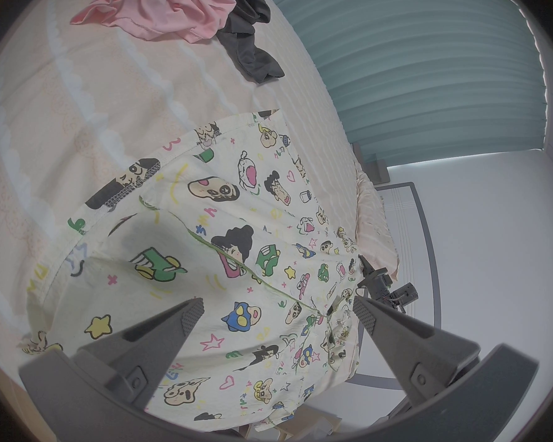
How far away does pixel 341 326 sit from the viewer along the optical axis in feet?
1.384

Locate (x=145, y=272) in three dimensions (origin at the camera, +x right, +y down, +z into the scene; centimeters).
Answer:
(-9.8, 3.9, 9.8)

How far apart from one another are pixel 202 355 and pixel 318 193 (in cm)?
38.6

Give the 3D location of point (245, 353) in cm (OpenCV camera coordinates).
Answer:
(-3.7, 15.6, 15.5)

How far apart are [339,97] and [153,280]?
1559 millimetres

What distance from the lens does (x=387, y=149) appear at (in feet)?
4.396

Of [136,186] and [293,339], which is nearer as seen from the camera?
[136,186]

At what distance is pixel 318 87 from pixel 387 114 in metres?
0.848

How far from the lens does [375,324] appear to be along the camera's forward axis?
0.065 meters

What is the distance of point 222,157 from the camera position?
0.169 meters

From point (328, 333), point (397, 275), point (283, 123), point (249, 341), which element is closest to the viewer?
point (249, 341)

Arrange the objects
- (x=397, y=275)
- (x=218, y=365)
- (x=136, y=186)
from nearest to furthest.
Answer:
1. (x=136, y=186)
2. (x=218, y=365)
3. (x=397, y=275)

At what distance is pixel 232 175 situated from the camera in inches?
6.99

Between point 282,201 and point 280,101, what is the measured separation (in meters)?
0.238

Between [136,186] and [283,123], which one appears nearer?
[136,186]

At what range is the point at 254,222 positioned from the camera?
0.196 meters

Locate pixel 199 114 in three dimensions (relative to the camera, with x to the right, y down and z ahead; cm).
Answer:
(-8.7, -12.1, 15.3)

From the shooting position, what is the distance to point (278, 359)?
20.8 centimetres

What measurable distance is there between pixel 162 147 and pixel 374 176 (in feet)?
5.455

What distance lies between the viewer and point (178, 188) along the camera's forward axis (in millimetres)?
129

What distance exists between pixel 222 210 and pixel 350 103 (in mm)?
1490

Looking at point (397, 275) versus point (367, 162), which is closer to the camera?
point (397, 275)

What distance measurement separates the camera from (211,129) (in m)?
0.162
